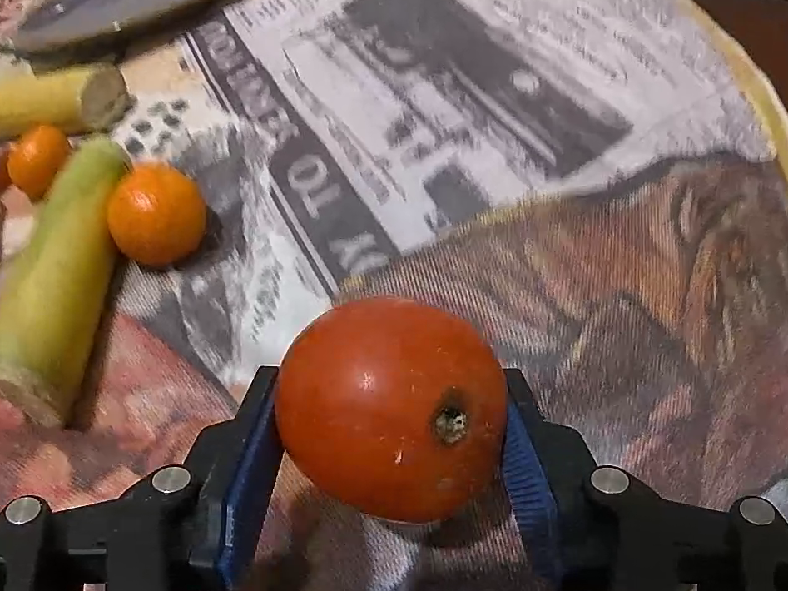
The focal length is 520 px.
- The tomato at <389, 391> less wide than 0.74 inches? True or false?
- false
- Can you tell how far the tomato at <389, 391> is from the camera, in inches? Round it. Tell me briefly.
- It's 4 inches away.
